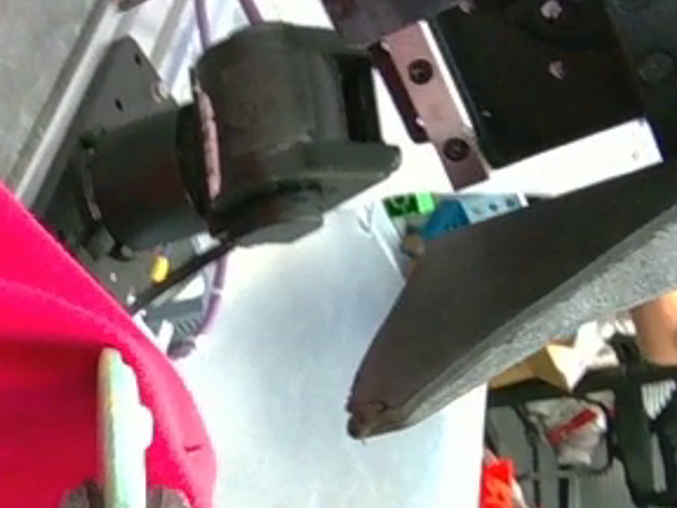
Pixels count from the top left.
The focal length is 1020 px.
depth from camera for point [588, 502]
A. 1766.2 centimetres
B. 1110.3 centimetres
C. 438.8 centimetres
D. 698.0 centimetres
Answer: C.
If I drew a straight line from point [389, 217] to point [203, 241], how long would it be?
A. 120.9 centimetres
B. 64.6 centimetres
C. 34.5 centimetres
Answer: C.
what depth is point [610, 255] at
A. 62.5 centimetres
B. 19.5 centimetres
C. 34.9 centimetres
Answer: B.
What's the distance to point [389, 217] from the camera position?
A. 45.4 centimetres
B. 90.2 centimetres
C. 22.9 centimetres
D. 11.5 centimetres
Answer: B.
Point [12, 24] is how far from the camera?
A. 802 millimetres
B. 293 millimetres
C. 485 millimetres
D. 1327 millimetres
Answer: C.
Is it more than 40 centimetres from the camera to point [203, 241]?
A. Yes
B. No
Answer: A.
